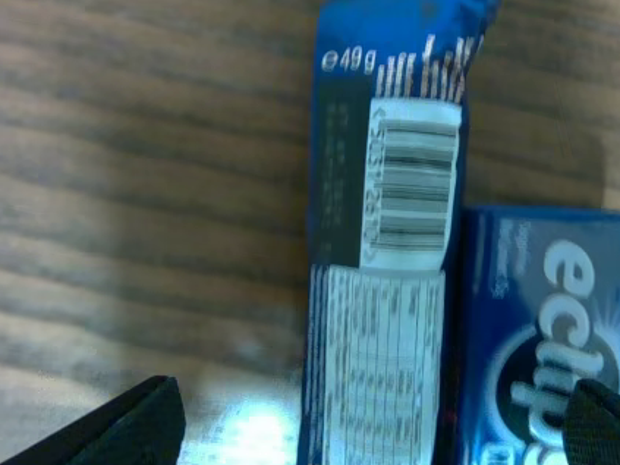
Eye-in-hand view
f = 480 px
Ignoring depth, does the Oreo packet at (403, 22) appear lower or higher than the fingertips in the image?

higher

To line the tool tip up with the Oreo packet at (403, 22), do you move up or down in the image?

up

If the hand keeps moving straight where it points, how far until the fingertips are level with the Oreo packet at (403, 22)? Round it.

2 cm

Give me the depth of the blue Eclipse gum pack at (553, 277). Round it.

9 cm

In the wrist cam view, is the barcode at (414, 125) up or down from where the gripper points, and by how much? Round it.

up by 5 cm

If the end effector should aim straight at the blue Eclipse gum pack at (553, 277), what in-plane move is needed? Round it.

right by 4 cm, then up by 2 cm

